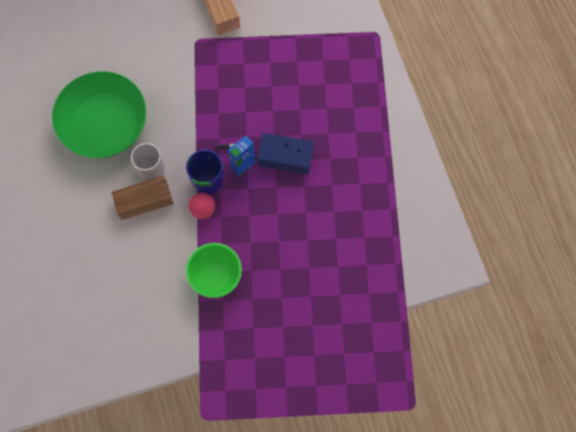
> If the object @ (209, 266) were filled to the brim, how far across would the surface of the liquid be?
Approx. 2.9 in.
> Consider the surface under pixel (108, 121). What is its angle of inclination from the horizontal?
Approx. 0 degrees.
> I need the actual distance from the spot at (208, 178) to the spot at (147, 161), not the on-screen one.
Approx. 4.0 in.
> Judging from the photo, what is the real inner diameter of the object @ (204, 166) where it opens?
Approx. 2.0 in.
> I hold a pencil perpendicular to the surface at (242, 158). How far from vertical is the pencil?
Approx. 90 degrees.
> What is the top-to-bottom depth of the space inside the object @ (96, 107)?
Approx. 1.4 in.
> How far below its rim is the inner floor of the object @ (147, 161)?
Approx. 2.0 in.
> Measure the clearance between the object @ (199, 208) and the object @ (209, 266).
Approx. 1.8 in.
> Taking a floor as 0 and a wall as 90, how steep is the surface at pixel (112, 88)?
Approx. 49 degrees.
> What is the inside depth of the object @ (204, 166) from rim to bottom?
Approx. 2.2 in.
